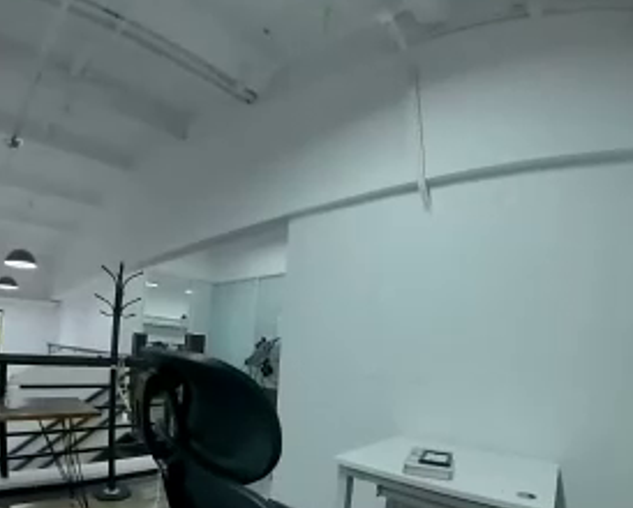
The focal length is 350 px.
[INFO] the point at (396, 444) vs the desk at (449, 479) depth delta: 0.46 meters.
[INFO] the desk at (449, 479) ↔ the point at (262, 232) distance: 2.28 meters.
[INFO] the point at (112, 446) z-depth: 2.00 meters.
